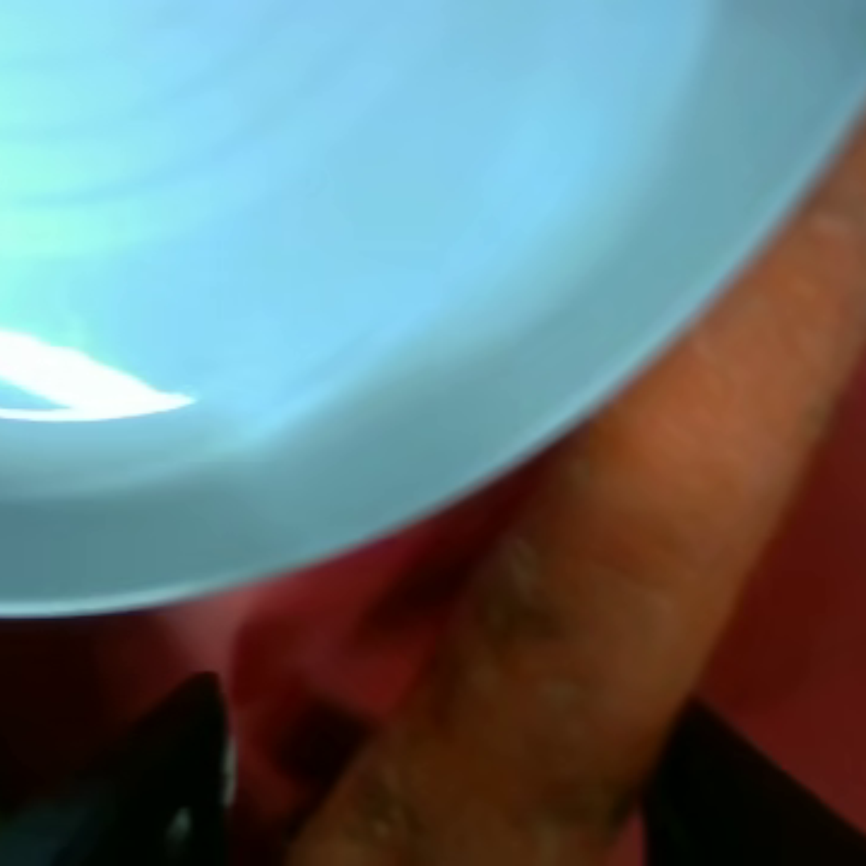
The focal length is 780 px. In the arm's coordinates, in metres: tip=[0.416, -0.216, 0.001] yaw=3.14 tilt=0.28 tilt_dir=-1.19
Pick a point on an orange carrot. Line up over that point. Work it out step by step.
Orange carrot: at (629, 578)
Spot straight below the gripper: (429, 712)
Offset right in the image ~ 0.021 m
Offset up in the image ~ 0.025 m
Image right, in the arm's axes = (cos(yaw), sin(yaw)) = (cos(3.14), sin(3.14)) = (-1.000, 0.002)
Image up, in the arm's axes = (-sin(yaw), cos(yaw)) = (-0.002, -1.000)
Move = offset right * image right + offset up * image up = 0.021 * (-1.000, 0.002) + 0.025 * (-0.002, -1.000) = (-0.021, -0.025) m
Goal = tip + move = (0.416, -0.216) + (-0.021, -0.025) = (0.395, -0.241) m
Distance to move = sqrt((-0.021)**2 + (-0.025)**2) = 0.033 m
Lined up already (within 0.02 m)? 0.033 >= 0.02, so no
